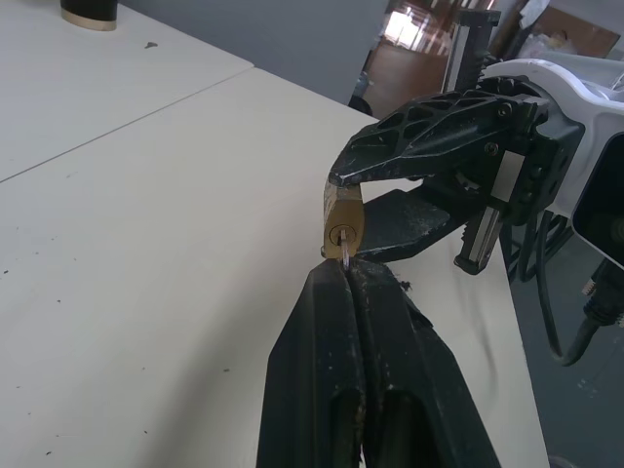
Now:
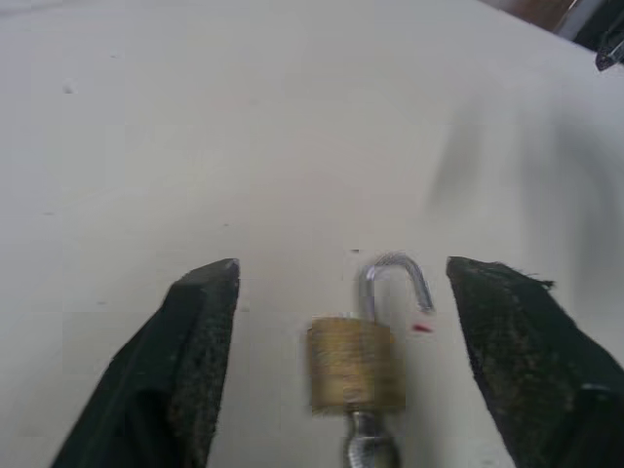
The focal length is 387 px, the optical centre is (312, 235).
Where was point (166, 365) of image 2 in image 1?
on the gripper
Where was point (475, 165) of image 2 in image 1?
hidden
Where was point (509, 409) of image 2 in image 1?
on the gripper
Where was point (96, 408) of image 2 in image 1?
on the gripper
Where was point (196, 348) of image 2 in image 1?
on the gripper
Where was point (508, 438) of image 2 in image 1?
on the gripper
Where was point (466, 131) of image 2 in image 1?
hidden
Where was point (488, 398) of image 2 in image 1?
on the gripper
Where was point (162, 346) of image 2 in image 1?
on the gripper
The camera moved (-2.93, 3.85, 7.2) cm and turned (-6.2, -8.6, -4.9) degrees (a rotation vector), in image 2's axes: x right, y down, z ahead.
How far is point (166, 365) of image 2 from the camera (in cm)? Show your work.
In image 1: it moves with the camera, so can't triangulate
Depth ≈ 6.1 cm
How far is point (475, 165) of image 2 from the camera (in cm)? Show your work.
In image 1: hidden, so can't triangulate
Depth ≈ 21.5 cm
